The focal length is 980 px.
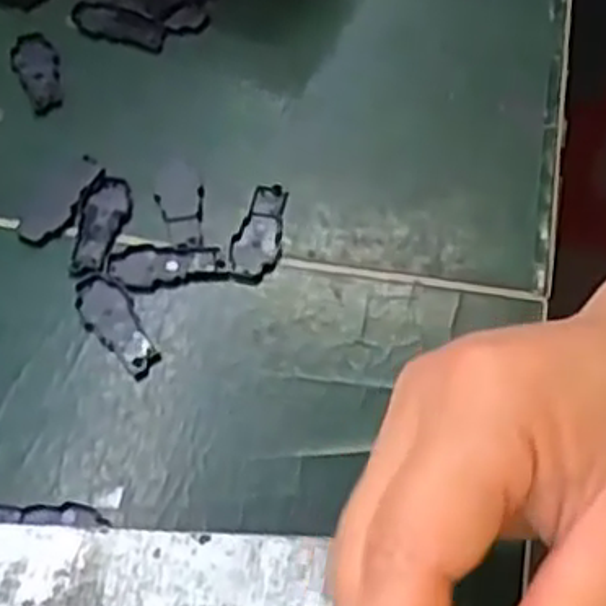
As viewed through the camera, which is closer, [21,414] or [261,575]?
[261,575]

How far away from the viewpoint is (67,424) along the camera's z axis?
0.311 meters

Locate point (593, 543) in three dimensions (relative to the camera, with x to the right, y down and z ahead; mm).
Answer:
(57, 48, 190)

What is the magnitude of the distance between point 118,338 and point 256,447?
60mm

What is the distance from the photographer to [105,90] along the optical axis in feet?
1.253

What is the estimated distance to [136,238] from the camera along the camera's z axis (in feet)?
1.134

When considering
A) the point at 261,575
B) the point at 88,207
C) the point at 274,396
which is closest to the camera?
the point at 261,575

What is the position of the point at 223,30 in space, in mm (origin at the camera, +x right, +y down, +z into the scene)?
(-31, -110, 398)

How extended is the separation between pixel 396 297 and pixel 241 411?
6.3 cm

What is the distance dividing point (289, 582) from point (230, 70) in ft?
0.695

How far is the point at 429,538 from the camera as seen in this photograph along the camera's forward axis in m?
0.182

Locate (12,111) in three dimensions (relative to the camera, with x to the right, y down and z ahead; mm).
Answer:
(-108, -72, 380)

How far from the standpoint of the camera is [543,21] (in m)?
0.403

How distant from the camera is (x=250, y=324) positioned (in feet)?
1.065

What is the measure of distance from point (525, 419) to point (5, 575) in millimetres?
144

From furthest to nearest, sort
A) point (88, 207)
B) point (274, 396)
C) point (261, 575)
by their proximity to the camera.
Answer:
point (88, 207) > point (274, 396) > point (261, 575)

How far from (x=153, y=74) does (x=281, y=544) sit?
0.204 m

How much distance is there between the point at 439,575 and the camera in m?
0.182

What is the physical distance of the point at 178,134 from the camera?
36.8 centimetres

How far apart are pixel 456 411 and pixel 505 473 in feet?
0.050

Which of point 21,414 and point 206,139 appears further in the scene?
point 206,139

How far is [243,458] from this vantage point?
30.1 centimetres
